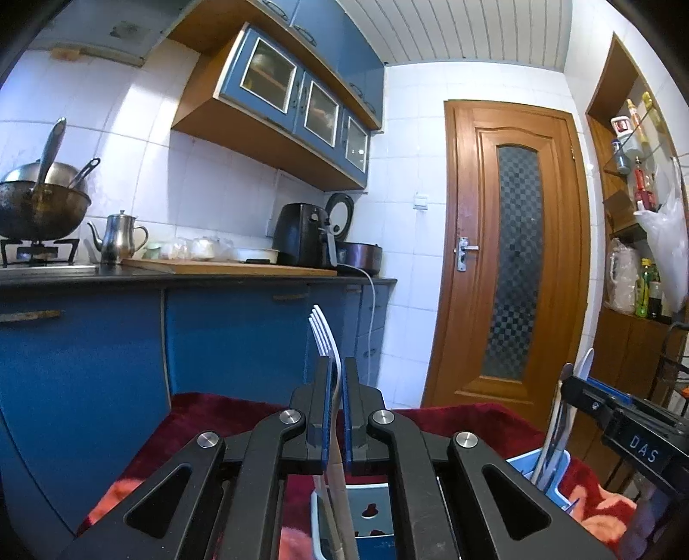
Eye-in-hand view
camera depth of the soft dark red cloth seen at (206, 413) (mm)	324
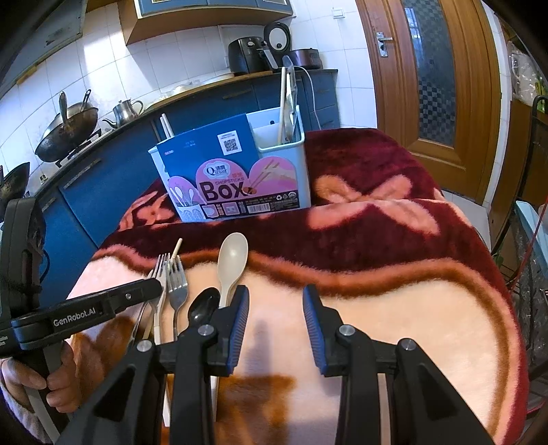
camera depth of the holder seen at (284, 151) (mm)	201
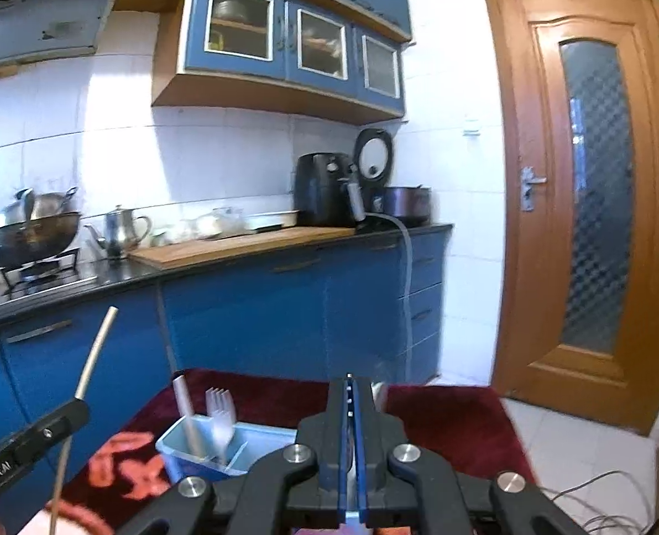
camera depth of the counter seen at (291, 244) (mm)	871
